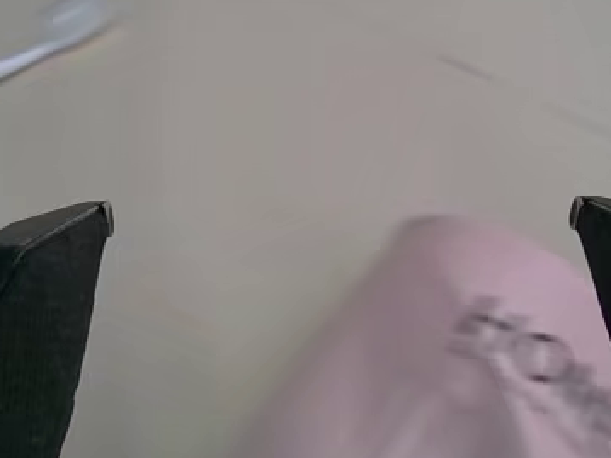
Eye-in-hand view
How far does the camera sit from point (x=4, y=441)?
The camera is separated from point (x=4, y=441) by 6.9 centimetres.
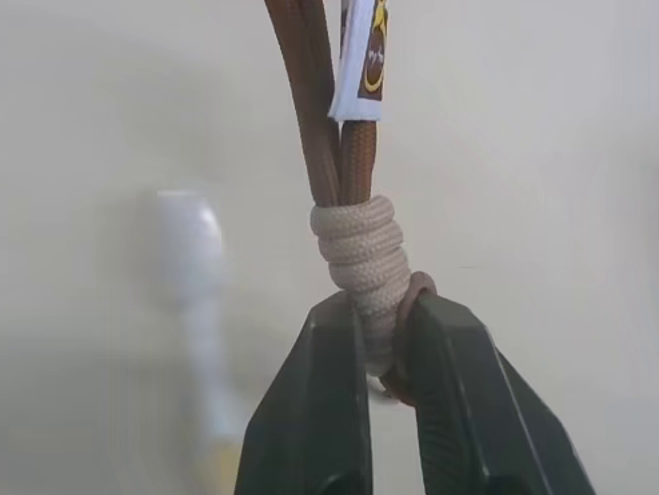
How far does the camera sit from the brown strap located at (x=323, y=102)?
The camera is separated from the brown strap located at (x=323, y=102) by 8.7 centimetres.
